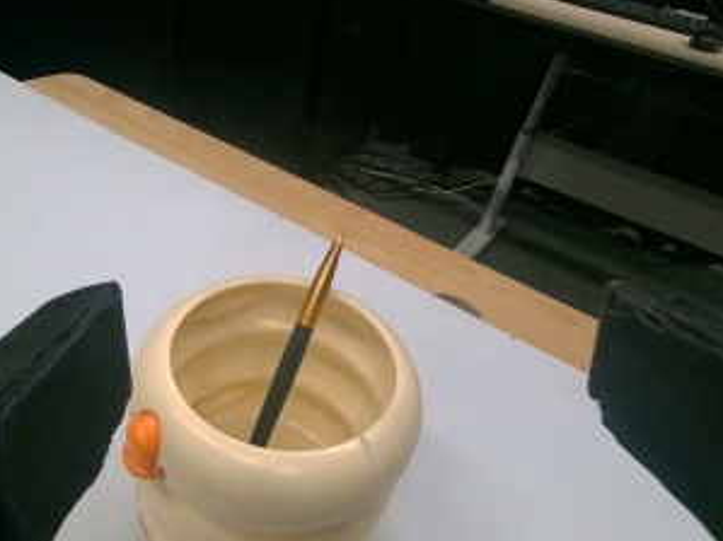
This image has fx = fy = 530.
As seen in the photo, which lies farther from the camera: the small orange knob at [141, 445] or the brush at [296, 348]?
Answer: brush
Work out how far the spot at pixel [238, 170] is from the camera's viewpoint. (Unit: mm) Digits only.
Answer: 503
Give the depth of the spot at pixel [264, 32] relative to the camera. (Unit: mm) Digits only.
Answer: 1404
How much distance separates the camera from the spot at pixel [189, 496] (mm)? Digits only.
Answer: 154
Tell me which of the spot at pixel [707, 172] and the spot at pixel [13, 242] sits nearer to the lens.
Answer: spot at pixel [13, 242]
